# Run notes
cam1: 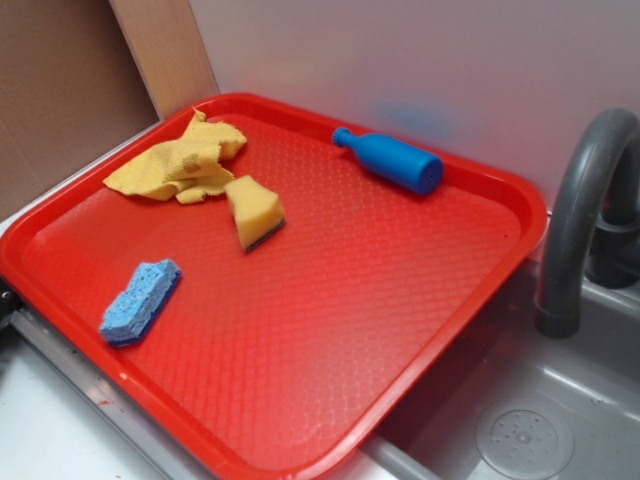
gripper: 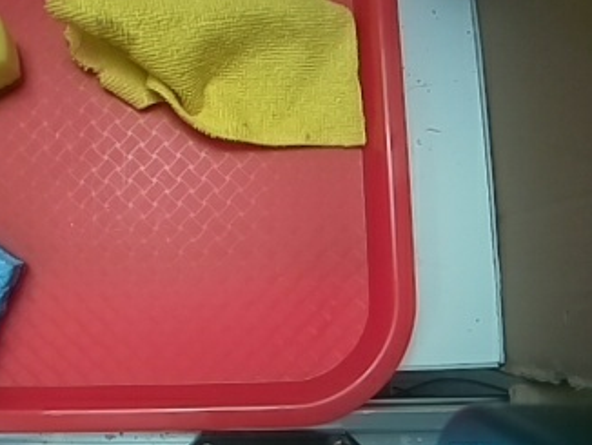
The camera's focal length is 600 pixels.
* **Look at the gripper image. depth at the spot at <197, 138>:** 28.6 centimetres
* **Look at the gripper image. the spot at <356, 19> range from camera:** 30.2 centimetres
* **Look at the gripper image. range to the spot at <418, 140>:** 30.8 centimetres
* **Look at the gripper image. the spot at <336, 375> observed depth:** 28.1 centimetres
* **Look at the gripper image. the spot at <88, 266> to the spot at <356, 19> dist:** 17.6 centimetres
